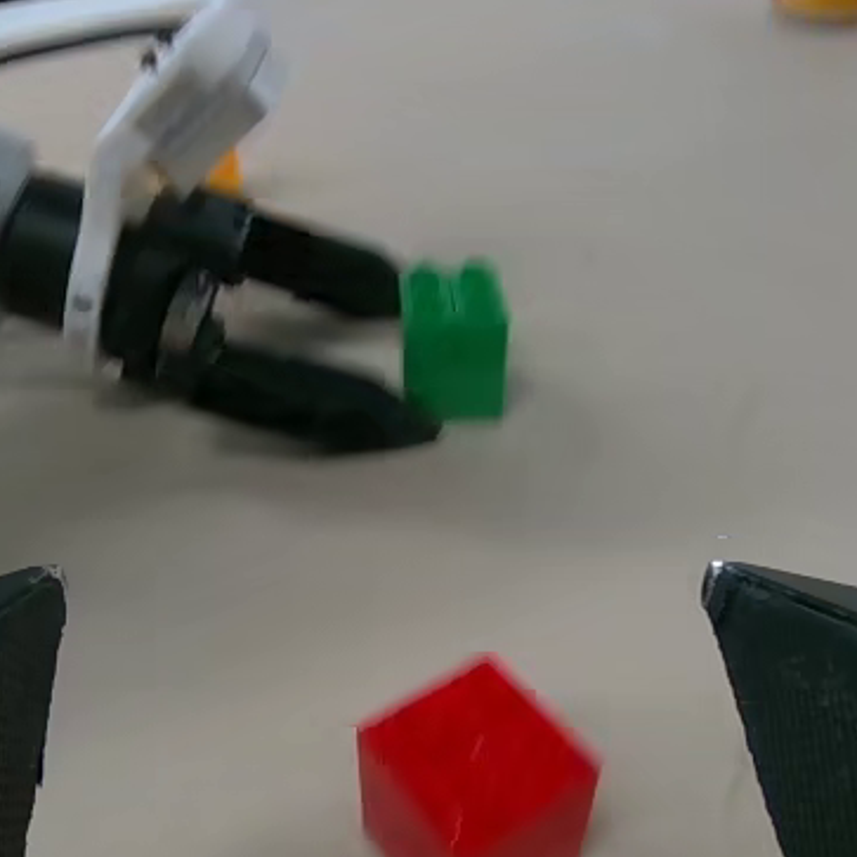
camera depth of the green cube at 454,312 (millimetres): 266
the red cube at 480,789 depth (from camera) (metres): 0.151
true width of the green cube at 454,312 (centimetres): 2.8
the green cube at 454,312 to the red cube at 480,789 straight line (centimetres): 15.2
